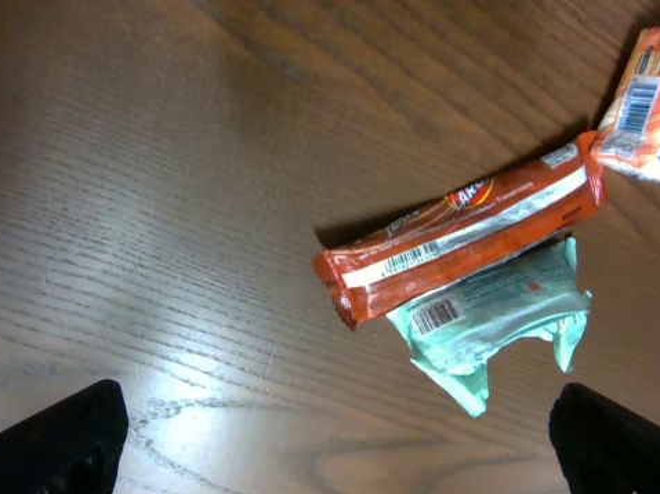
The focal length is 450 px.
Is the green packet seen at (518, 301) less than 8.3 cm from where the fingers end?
No.
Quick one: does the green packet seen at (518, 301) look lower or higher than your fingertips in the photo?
Higher.
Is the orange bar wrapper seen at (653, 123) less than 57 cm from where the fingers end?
Yes.
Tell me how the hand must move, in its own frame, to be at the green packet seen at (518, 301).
Right by 10.0 cm, down by 6.1 cm, forward by 13.6 cm.
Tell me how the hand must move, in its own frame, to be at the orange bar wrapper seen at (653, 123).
Right by 16.6 cm, up by 2.9 cm, forward by 16.6 cm.
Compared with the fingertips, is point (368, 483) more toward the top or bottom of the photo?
Bottom.
